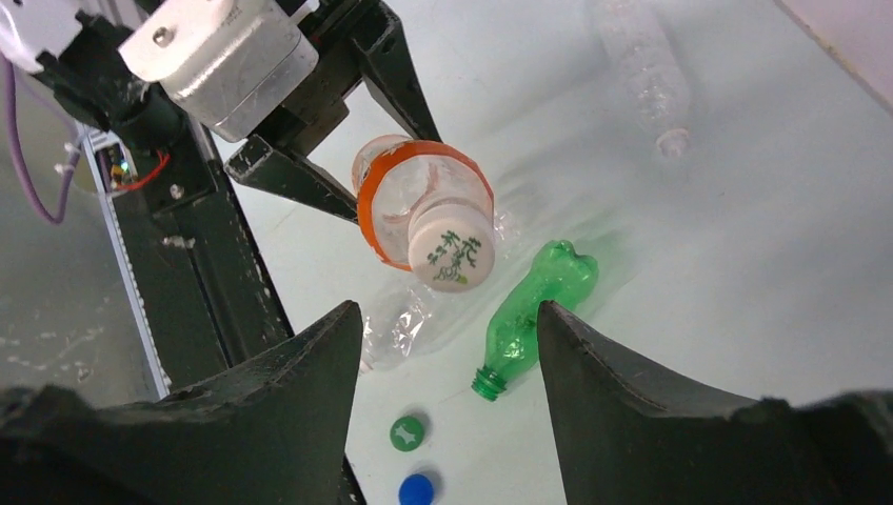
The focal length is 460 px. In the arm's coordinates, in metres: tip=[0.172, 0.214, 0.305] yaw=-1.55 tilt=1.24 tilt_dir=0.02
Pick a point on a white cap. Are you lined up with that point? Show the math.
White cap: at (451, 230)
Going straight down, the gripper lands at: (459, 381)
Gap right in the picture ≈ 0.002 m
Gap up in the picture ≈ 0.025 m
Picture right, in the arm's axes = (cos(yaw), sin(yaw)) = (cos(-1.55), sin(-1.55)) = (0.021, -1.000)
Picture up, in the arm's axes = (-sin(yaw), cos(yaw)) = (1.000, 0.021)
Move = gap right * picture right + gap up * picture up = 0.002 * (0.021, -1.000) + 0.025 * (1.000, 0.021) = (0.025, -0.001) m
Goal = tip + move = (0.172, 0.214) + (0.025, -0.001) = (0.197, 0.213) m
Distance to move = sqrt(0.025^2 + (-0.001)^2) = 0.025 m
Lined up (within 0.02 m)? 0.025 >= 0.02, so no
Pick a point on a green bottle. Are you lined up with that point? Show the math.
Green bottle: at (562, 276)
Going straight down, the gripper lands at: (459, 381)
Gap right in the picture ≈ 0.095 m
Gap up in the picture ≈ 0.086 m
Picture right, in the arm's axes = (cos(yaw), sin(yaw)) = (cos(-1.55), sin(-1.55)) = (0.021, -1.000)
Picture up, in the arm's axes = (-sin(yaw), cos(yaw)) = (1.000, 0.021)
Move = gap right * picture right + gap up * picture up = 0.095 * (0.021, -1.000) + 0.086 * (1.000, 0.021) = (0.088, -0.093) m
Goal = tip + move = (0.172, 0.214) + (0.088, -0.093) = (0.260, 0.121) m
Distance to move = sqrt(0.088^2 + (-0.093)^2) = 0.128 m
Lined up (within 0.02 m)? 0.128 >= 0.02, so no
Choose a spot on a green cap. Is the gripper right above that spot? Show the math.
Green cap: at (408, 430)
Going straight down, the gripper lands at: (459, 381)
Gap right in the picture ≈ -0.046 m
Gap up in the picture ≈ -0.043 m
Picture right, in the arm's axes = (cos(yaw), sin(yaw)) = (cos(-1.55), sin(-1.55)) = (0.021, -1.000)
Picture up, in the arm's axes = (-sin(yaw), cos(yaw)) = (1.000, 0.021)
Move = gap right * picture right + gap up * picture up = -0.046 * (0.021, -1.000) + (-0.043) * (1.000, 0.021) = (-0.044, 0.045) m
Goal = tip + move = (0.172, 0.214) + (-0.044, 0.045) = (0.128, 0.259) m
Distance to move = sqrt((-0.044)^2 + 0.045^2) = 0.063 m
Lined up (within 0.02 m)? 0.063 >= 0.02, so no
